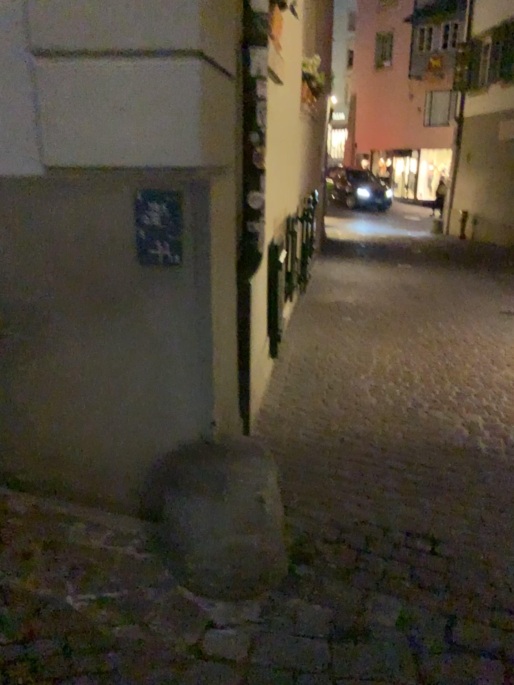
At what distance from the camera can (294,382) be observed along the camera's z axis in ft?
12.9

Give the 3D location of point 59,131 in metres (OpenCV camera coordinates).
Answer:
(-0.61, -0.63, 1.77)

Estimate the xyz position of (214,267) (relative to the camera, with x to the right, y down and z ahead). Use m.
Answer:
(-0.16, -0.25, 2.12)

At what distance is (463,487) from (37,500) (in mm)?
1854

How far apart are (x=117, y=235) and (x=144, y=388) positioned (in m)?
0.53

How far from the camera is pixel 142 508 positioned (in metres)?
2.08

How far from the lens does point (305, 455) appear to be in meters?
2.90

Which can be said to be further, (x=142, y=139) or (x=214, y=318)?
(x=214, y=318)

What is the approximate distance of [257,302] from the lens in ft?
11.9

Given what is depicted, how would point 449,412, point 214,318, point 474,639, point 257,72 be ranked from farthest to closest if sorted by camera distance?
point 449,412 → point 257,72 → point 214,318 → point 474,639

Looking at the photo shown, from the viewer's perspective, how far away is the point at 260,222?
2.65m

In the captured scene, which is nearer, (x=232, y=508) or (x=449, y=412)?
(x=232, y=508)

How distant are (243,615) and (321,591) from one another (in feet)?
0.96

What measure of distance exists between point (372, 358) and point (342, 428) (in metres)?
1.41

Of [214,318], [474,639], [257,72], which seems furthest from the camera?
[257,72]

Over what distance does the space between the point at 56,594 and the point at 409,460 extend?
5.95ft

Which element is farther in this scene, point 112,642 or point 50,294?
point 50,294

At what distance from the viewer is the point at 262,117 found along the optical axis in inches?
104

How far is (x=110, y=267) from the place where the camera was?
1840mm

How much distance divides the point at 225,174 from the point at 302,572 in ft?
4.90

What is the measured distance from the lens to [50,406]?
6.68 ft

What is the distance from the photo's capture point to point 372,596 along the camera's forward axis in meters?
1.91

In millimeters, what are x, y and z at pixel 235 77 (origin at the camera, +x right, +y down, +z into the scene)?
(-78, -987, 2184)
